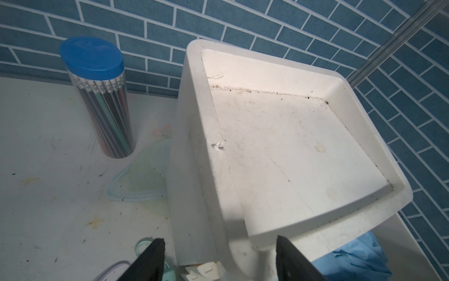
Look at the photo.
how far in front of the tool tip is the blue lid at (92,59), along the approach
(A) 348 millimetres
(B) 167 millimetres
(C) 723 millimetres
(B)
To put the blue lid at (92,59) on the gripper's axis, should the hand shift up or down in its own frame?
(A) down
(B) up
(B)
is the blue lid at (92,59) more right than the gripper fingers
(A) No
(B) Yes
(A)
